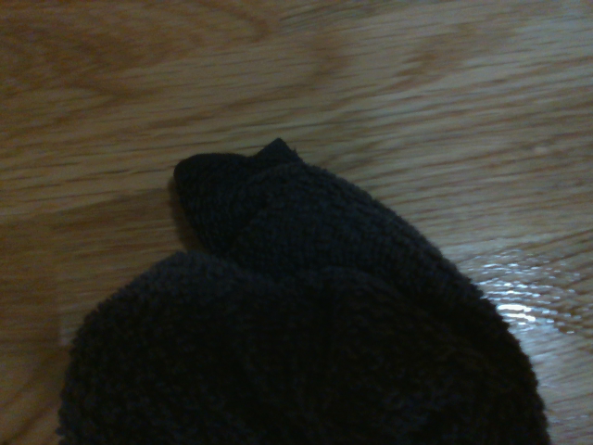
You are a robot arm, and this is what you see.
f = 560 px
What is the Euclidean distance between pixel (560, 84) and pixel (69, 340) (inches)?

Around 8.5 inches.

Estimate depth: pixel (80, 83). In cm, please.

Around 23.5 centimetres.

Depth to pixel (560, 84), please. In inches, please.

Around 8.8 inches.

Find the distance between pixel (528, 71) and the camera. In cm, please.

Around 22.6 centimetres.

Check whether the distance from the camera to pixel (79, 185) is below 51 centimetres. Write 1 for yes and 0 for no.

1

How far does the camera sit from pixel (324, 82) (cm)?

Around 22.9 centimetres.

